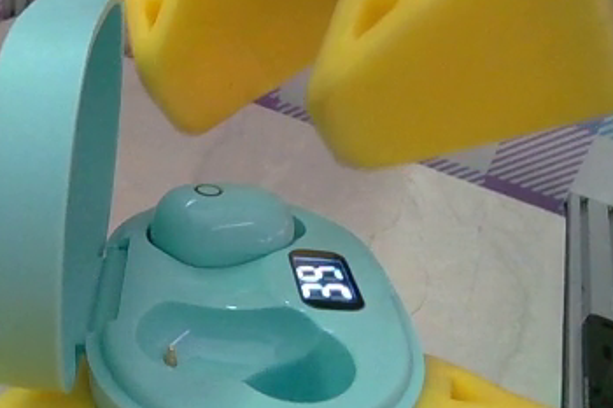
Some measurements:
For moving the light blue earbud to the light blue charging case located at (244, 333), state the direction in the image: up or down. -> down
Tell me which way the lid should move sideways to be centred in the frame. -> right
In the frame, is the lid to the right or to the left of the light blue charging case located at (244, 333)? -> left
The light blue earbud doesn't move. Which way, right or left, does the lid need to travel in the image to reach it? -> right
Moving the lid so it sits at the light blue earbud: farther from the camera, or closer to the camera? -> farther
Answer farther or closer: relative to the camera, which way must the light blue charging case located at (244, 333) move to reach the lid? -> closer
